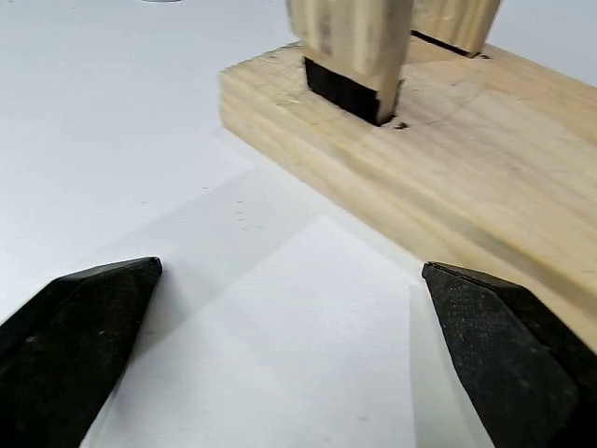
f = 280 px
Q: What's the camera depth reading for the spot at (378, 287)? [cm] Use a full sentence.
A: Measured from the camera, the spot at (378, 287) is 10.1 cm away.
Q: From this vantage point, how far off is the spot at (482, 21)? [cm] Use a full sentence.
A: Along the camera's viewing axis, the spot at (482, 21) is 13.7 cm out.
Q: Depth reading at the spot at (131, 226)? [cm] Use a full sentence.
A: The depth of the spot at (131, 226) is 10.7 cm.
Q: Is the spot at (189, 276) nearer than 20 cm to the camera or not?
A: yes
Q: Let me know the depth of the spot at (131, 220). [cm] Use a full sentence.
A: The distance between the camera and the spot at (131, 220) comes out to 10.8 cm.
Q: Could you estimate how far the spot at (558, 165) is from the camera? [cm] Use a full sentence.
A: The estimated depth of the spot at (558, 165) from the camera is 10.3 cm.
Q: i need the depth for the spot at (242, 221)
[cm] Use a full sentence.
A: In this image, the depth of the spot at (242, 221) is roughly 11.3 cm.
